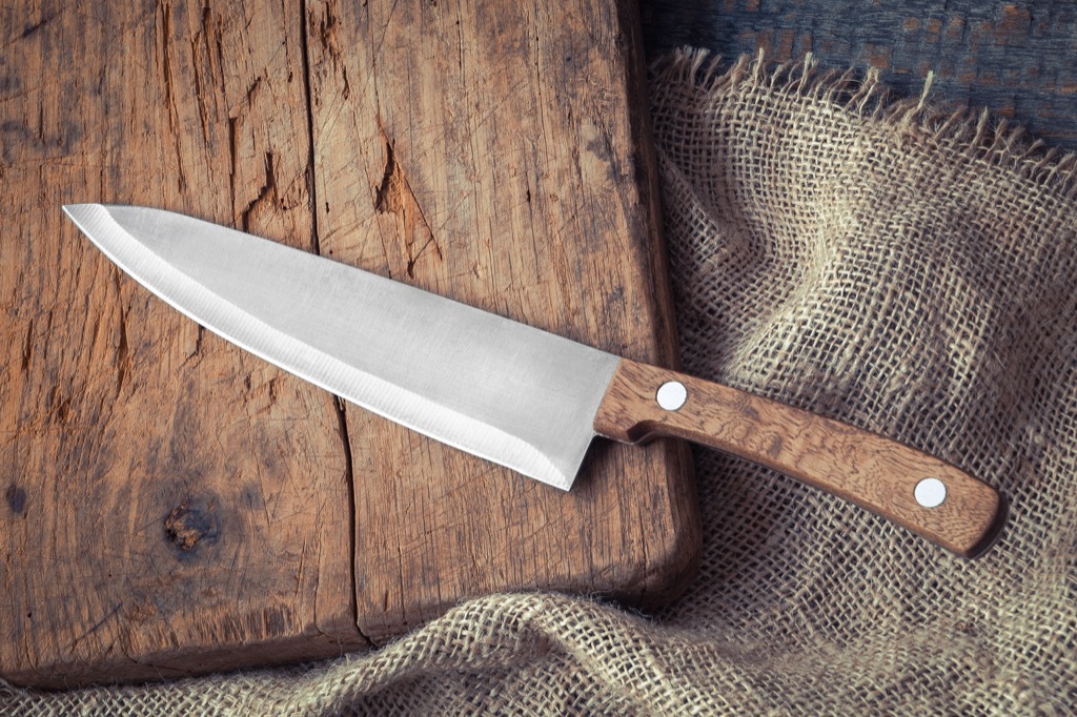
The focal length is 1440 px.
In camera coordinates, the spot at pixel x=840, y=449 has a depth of 43.2 cm.
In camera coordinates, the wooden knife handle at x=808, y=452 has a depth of 43.5 cm.
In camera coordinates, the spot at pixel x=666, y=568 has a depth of 46.8 cm.
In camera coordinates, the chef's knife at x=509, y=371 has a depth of 46.1 cm.
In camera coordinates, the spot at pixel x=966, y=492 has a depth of 42.1 cm.
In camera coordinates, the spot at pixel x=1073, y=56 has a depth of 52.9 cm.
